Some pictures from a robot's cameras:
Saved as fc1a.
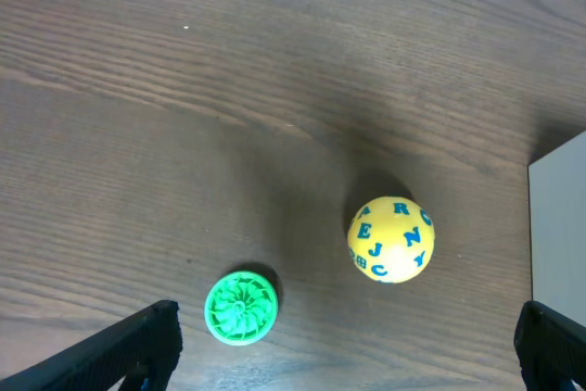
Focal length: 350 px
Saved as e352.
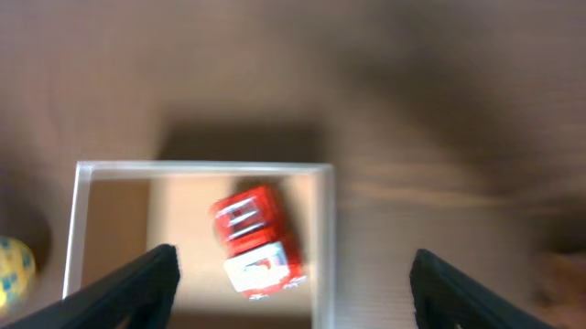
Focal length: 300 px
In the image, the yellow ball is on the left.
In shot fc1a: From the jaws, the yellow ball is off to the right as seen in the photo.
